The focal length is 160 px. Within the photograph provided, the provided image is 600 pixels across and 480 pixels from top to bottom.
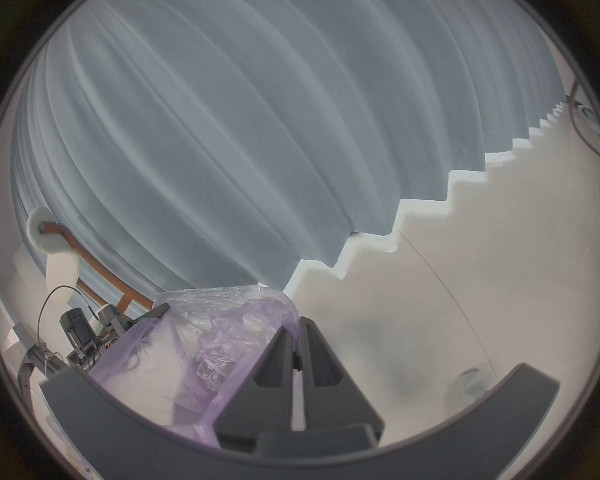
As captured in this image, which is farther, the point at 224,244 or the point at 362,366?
the point at 224,244

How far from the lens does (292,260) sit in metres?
0.53

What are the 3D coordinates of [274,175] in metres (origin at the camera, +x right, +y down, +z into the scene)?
(-0.049, -0.129, 0.305)

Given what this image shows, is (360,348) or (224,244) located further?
(224,244)

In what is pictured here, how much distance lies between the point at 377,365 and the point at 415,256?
0.27 metres

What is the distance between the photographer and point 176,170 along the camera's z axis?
302 millimetres

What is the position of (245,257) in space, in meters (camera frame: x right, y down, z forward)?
(-0.148, 0.046, 0.431)

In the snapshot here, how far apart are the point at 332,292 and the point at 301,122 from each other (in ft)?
1.38

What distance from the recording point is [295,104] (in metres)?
0.26

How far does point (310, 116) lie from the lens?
0.27 m

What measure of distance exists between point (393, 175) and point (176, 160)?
0.56 meters

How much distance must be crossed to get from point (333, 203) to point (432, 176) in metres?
0.28

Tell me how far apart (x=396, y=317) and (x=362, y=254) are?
0.21m

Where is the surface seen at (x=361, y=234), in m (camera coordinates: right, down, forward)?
(0.208, -0.021, 0.519)

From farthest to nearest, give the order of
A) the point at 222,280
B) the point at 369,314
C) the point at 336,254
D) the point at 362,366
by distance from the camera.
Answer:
the point at 222,280 → the point at 336,254 → the point at 369,314 → the point at 362,366

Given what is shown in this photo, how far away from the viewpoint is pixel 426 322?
0.24 meters

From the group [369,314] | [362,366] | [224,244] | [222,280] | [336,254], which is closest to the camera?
[362,366]

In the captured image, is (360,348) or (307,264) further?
(307,264)

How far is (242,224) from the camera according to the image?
418 millimetres

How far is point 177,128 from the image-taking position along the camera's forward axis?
288 millimetres

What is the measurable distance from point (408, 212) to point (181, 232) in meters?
0.71

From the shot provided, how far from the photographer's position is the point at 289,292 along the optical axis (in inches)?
20.63

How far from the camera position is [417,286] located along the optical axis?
0.998 feet
